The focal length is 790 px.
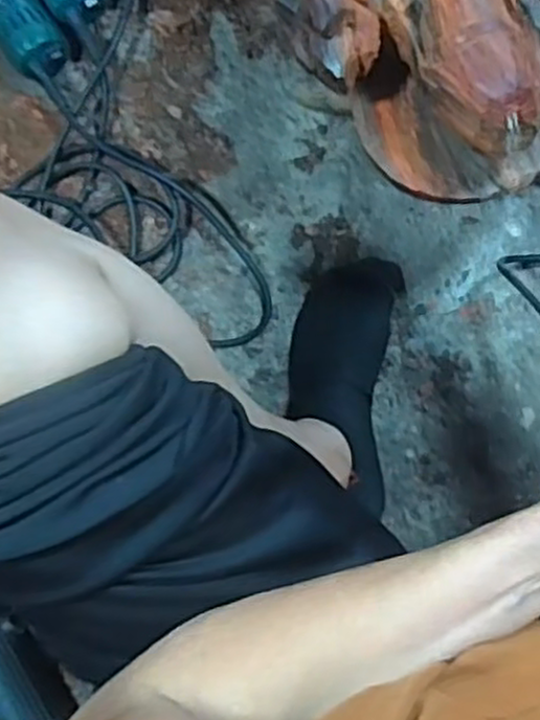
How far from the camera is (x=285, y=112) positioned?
0.694 m

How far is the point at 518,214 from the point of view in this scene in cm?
64.5

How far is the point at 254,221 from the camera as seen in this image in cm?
70.2

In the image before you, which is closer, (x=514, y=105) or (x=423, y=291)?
(x=514, y=105)

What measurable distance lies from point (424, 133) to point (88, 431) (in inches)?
11.61

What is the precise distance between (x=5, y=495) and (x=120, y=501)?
0.145 ft

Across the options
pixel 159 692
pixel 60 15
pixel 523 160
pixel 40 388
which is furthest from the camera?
pixel 60 15

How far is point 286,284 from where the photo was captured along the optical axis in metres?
0.695

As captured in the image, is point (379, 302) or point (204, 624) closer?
point (204, 624)

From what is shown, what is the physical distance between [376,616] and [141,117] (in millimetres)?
521

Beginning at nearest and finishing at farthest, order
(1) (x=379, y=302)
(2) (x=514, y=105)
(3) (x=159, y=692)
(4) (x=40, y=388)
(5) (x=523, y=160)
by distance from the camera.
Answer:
(4) (x=40, y=388) < (3) (x=159, y=692) < (2) (x=514, y=105) < (5) (x=523, y=160) < (1) (x=379, y=302)

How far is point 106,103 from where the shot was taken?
728 mm

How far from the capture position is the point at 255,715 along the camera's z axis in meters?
0.356

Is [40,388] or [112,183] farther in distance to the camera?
[112,183]

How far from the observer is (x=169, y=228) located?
2.353ft

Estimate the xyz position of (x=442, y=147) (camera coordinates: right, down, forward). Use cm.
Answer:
(11.0, -13.6, 49.4)

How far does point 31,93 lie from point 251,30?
20.8 cm

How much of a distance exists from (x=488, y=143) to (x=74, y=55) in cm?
44.9

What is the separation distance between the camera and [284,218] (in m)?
0.697

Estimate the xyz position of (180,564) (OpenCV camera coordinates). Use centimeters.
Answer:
(-3.9, 9.3, 36.9)

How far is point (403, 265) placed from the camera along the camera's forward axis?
26.38 inches

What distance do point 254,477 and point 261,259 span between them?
34.5 cm

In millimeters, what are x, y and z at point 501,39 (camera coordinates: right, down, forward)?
(126, -175, 415)
